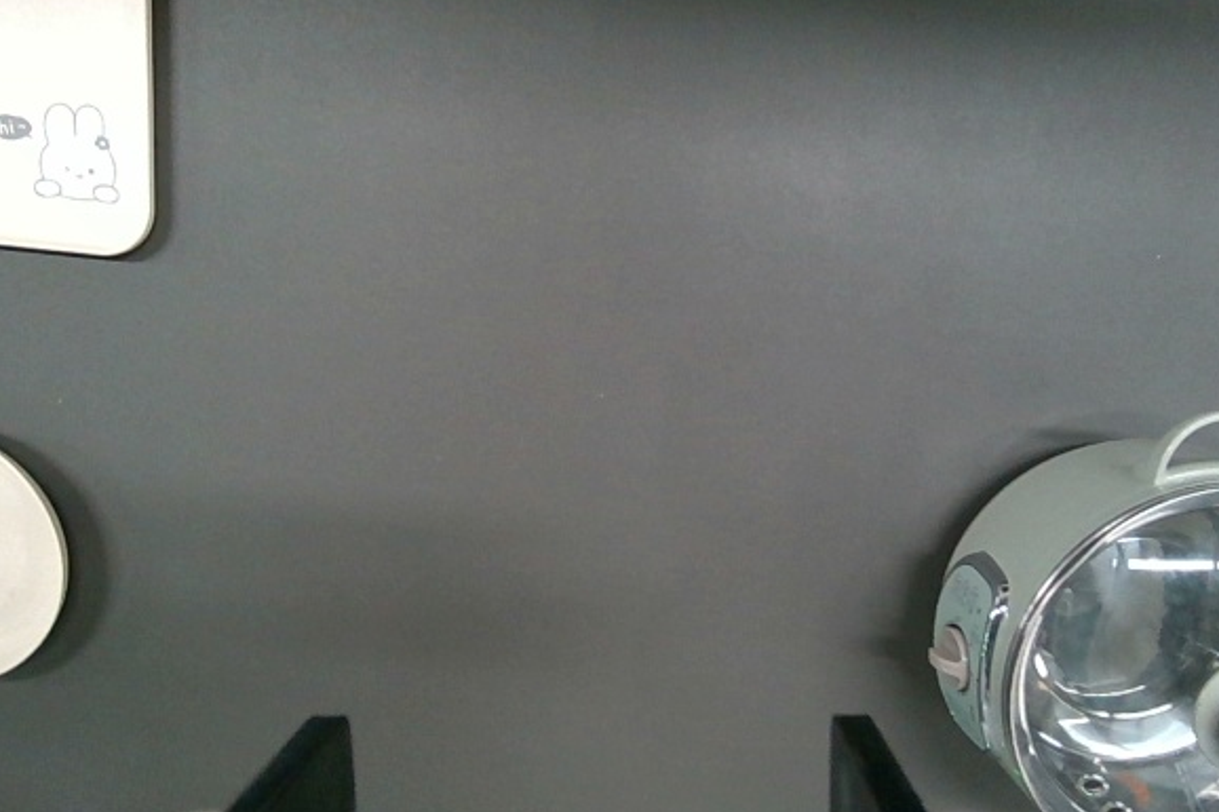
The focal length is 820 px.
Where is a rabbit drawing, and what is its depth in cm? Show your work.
Pixel: (79, 169)
Opposite edges: (75, 199), (82, 107)
Apparent span = √((82 − 75)² + (199 − 107)²) = 92 px
True span ≈ 6.2 cm
Depth = focal length × true span ÷ apparent span = 820 × 6.2 ÷ 92 = 55.3 cm
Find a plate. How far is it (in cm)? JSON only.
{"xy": [7, 547], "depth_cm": 60.8}
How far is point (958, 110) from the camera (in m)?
0.524
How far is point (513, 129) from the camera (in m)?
0.540
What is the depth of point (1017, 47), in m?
0.515
